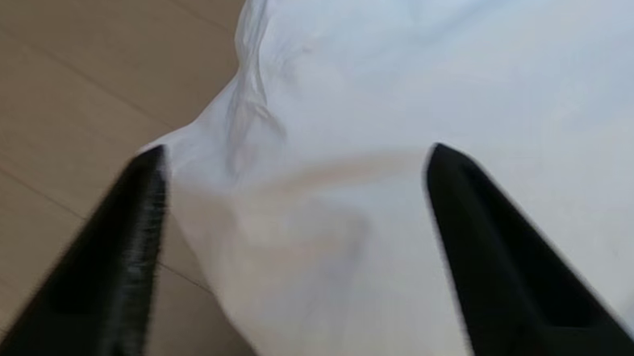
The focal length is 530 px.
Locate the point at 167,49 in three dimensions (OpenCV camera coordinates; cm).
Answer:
(-24.1, -20.7, 82.3)

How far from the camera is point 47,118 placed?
76.1 centimetres

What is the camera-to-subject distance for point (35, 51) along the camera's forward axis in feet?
2.530

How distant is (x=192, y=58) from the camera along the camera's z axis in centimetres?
83.0

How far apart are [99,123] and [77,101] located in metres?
0.048

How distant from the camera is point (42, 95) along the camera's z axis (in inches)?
30.07

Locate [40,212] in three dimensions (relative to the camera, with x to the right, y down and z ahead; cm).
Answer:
(-42.6, 5.3, 76.4)

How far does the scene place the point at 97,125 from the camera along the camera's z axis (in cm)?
77.8

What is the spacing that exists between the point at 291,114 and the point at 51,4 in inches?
27.43

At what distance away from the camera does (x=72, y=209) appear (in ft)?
2.521

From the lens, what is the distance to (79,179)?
0.763m

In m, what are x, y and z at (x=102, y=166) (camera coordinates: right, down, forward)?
(-0.329, -0.018, 0.772)

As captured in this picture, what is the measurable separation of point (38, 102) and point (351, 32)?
2.152 feet

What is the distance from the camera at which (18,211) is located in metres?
0.760

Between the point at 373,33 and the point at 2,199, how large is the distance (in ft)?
2.326

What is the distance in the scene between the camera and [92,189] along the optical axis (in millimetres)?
770
